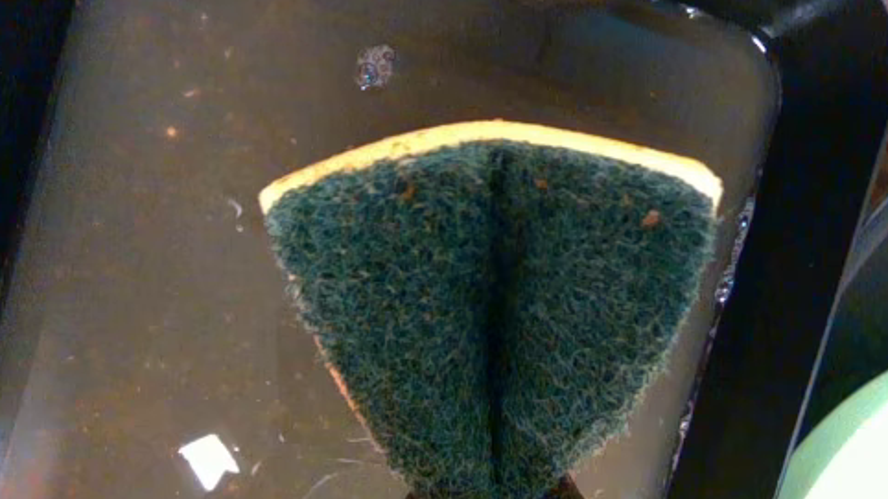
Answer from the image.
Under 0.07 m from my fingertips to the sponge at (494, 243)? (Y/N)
Y.
